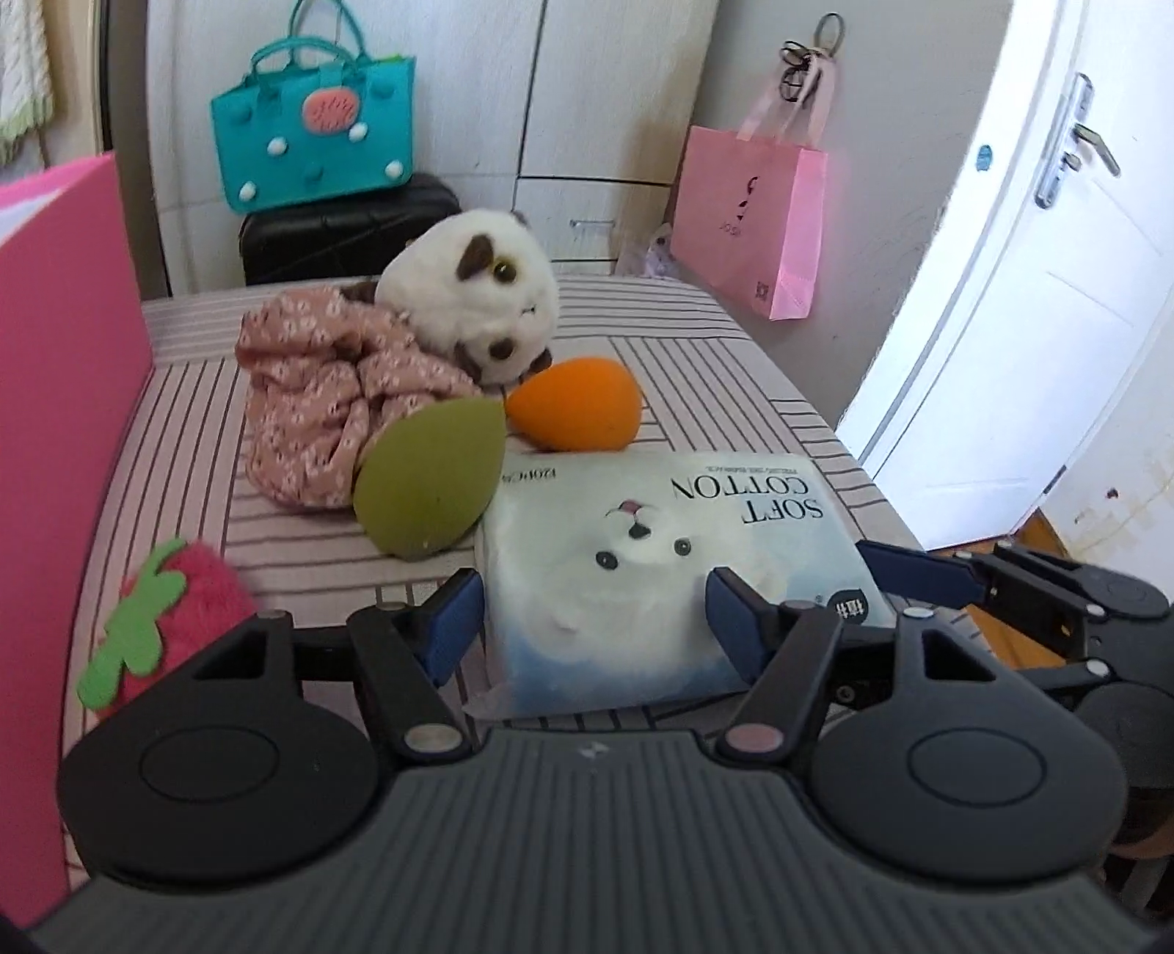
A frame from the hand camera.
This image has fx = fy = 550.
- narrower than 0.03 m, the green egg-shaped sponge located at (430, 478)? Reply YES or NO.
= NO.
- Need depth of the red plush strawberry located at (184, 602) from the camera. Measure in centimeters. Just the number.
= 10.5
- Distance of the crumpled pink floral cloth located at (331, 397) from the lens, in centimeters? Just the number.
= 17.6
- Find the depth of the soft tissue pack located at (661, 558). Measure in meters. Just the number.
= 0.166
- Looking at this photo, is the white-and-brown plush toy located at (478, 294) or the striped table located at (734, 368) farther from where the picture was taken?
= striped table
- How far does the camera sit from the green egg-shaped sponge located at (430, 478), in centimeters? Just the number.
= 15.9
